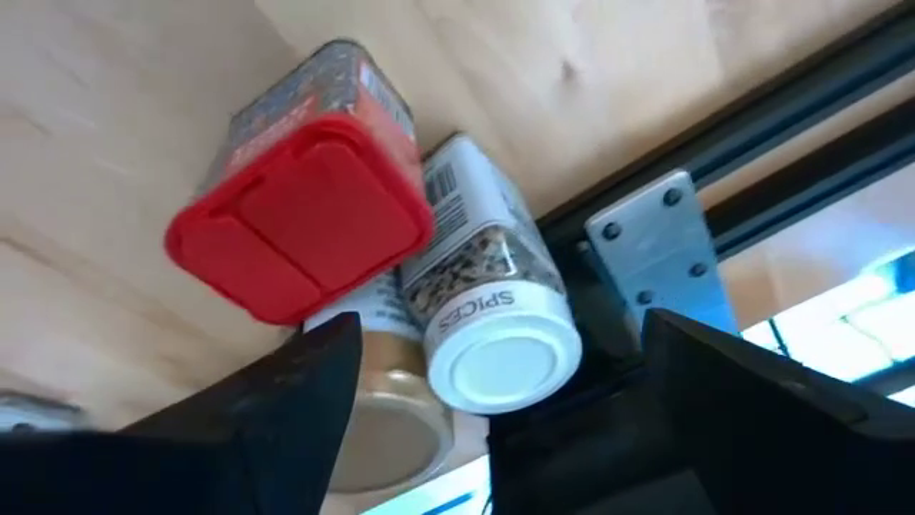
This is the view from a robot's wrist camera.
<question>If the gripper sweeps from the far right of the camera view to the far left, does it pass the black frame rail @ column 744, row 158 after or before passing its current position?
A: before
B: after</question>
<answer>A</answer>
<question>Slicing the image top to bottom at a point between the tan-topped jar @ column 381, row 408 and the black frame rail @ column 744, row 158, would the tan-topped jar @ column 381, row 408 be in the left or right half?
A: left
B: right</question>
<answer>A</answer>
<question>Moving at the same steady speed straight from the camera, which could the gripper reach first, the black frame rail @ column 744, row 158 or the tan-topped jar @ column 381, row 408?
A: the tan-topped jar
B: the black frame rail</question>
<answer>A</answer>
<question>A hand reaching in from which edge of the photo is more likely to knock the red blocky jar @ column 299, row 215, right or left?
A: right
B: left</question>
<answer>B</answer>
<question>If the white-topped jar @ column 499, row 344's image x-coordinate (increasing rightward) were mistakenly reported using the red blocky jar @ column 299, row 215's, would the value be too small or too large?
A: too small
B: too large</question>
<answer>A</answer>
